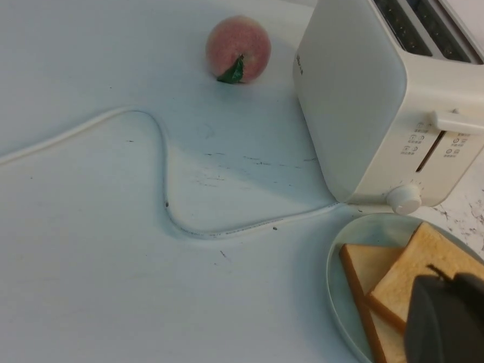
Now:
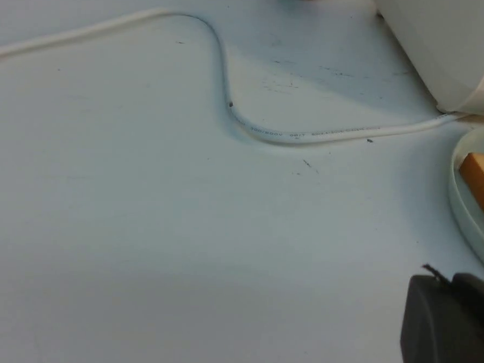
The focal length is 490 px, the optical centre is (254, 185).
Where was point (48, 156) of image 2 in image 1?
[24, 264]
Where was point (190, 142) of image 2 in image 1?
[133, 241]
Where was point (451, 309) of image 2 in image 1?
on the gripper
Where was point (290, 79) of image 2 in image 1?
[218, 172]
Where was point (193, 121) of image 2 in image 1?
[136, 221]
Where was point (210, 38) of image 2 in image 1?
[155, 134]
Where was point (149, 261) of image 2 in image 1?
[97, 349]
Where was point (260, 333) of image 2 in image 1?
out of view
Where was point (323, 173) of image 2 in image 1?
[234, 261]
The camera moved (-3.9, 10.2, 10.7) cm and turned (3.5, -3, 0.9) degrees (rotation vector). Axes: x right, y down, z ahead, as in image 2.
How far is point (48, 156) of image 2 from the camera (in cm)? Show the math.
Same point in image 1: (24, 264)
Lens distortion: small
Corrected for the turn = (24, 264) rotated by (-3.5, 3, -0.9) degrees = (54, 296)
Parallax in y = 296 − 156 = 140 px
Pixels from centre = 296 − 185 = 111 px
Depth = (focal length × move down − pixels from centre × move ahead) / parallax = (490 × 10.2 − 111 × 10.7) / 140 = (4998 − 1187.7) / 140 = 3810.3 / 140 = 27.2 cm
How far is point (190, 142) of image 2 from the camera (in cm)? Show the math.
Same point in image 1: (133, 241)
Lens distortion: small
Corrected for the turn = (133, 241) rotated by (-3.5, 3, -0.9) degrees = (160, 272)
Parallax in y = 272 − 142 = 130 px
Pixels from centre = 272 − 185 = 87 px
Depth = (focal length × move down − pixels from centre × move ahead) / parallax = (490 × 10.2 − 87 × 10.7) / 130 = (4998 − 930.9) / 130 = 4067.1 / 130 = 31.3 cm
